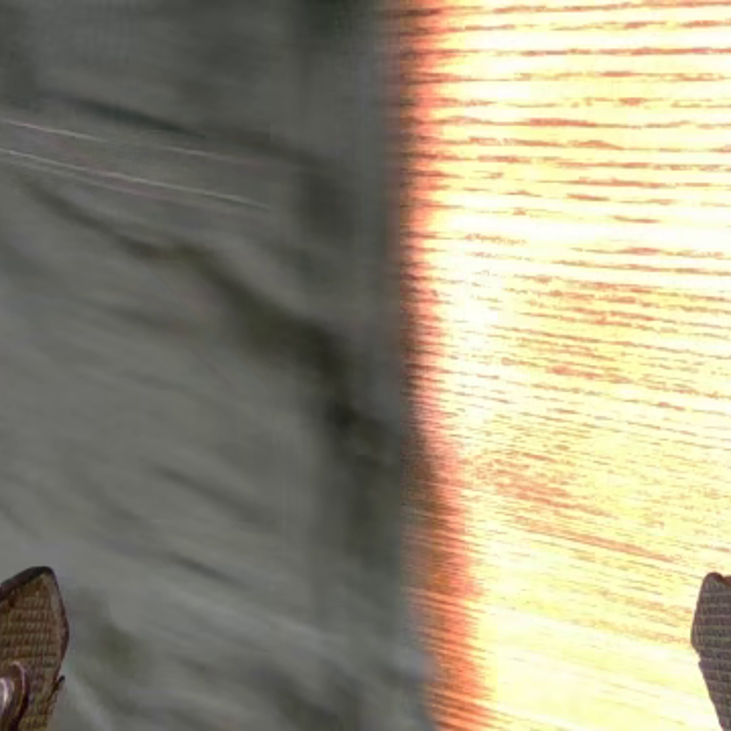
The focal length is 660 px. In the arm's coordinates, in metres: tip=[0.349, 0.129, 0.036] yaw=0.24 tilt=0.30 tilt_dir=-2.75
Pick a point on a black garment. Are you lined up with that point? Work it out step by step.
Black garment: pixel (78, 382)
Going straight down, the gripper lands at: (462, 434)
Offset right in the image ≈ -0.097 m
Offset up in the image ≈ -0.006 m, ignoring height (the point only appears above the landing spot because of the viewpoint)
Image right, in the arm's axes = (cos(yaw), sin(yaw)) = (cos(0.24), sin(0.24)) = (0.971, 0.238)
Image up, in the arm's axes = (-sin(yaw), cos(yaw)) = (-0.238, 0.971)
Move = offset right × image right + offset up × image up = -0.097 × (0.971, 0.238) + (-0.006) × (-0.238, 0.971) = (-0.093, -0.029) m
New position = tip + move = (0.349, 0.129) + (-0.093, -0.029) = (0.256, 0.100) m
Distance to move = √((-0.093)² + (-0.029)²) = 0.097 m
Lined up (within 0.02 m)? 0.097 ≥ 0.02, so no
